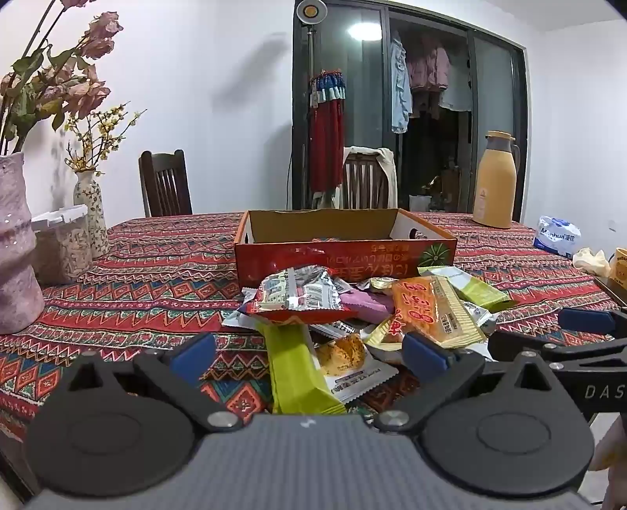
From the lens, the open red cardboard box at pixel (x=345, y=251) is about 0.383 m away.
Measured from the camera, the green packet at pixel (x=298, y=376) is 0.207 m away.
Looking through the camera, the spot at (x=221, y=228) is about 0.710 m away.
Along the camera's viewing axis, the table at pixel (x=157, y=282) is 0.412 m out.
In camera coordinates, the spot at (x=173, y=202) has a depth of 1.185 m.
